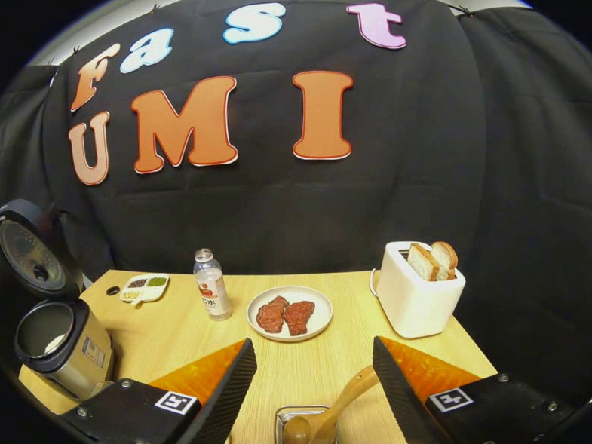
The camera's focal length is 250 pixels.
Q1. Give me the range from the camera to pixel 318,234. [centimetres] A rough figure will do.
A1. About 75 cm from the camera.

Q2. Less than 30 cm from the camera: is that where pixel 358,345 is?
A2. no

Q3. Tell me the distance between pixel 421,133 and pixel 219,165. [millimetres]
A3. About 613 mm.

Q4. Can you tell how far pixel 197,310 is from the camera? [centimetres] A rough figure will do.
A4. It's about 56 cm away.

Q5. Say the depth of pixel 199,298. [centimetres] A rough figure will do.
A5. Roughly 62 cm from the viewpoint.

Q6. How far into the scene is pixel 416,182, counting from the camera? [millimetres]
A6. Its depth is about 678 mm.

